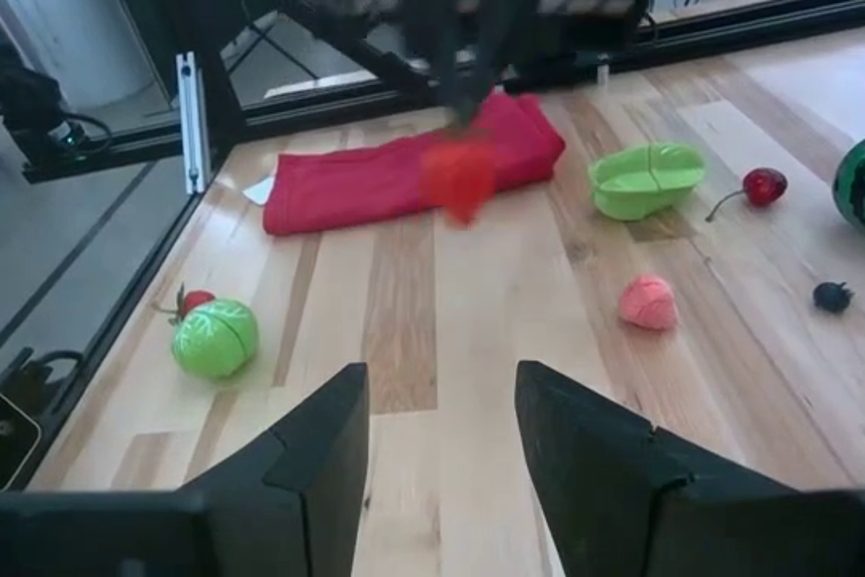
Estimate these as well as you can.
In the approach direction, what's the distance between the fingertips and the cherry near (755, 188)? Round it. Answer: 24 centimetres
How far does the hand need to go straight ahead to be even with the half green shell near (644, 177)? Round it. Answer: 24 centimetres
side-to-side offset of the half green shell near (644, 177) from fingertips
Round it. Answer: right: 15 centimetres
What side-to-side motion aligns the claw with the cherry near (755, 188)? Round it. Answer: right: 22 centimetres
